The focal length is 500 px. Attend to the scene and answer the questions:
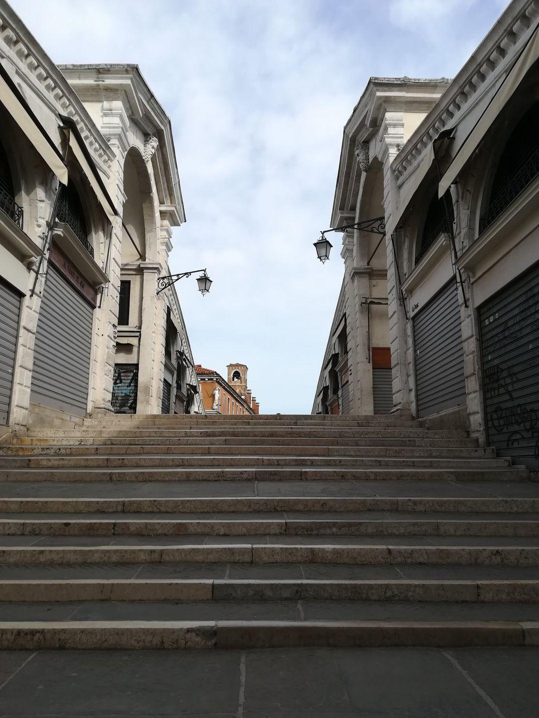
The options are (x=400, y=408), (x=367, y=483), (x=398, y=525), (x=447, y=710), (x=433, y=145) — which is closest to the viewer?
(x=447, y=710)

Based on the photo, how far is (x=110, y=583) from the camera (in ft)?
11.0

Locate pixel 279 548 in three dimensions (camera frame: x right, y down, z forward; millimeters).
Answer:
(76, 1486, 3885)

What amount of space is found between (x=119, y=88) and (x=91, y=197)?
390 cm

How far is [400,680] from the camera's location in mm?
2467

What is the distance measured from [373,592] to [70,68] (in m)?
14.7

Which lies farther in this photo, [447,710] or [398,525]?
[398,525]

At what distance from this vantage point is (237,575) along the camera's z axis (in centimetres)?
356

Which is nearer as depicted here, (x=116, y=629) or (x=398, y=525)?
(x=116, y=629)

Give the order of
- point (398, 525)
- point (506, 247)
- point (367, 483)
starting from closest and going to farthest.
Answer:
point (398, 525)
point (367, 483)
point (506, 247)

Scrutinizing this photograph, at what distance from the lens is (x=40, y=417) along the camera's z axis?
8.85 meters

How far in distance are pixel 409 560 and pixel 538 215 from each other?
203 inches

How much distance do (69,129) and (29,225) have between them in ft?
7.06

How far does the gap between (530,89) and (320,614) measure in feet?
26.0

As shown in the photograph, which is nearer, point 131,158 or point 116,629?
point 116,629

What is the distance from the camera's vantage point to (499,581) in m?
3.45

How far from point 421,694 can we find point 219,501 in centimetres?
277

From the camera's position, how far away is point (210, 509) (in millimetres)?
4805

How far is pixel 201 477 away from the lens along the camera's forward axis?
597 centimetres

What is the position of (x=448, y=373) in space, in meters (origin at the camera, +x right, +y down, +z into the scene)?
(3.56, 0.29, 9.88)

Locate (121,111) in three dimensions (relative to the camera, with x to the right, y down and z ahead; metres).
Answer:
(-3.95, -6.60, 13.24)

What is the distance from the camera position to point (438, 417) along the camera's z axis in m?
9.89

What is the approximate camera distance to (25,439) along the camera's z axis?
7758 mm
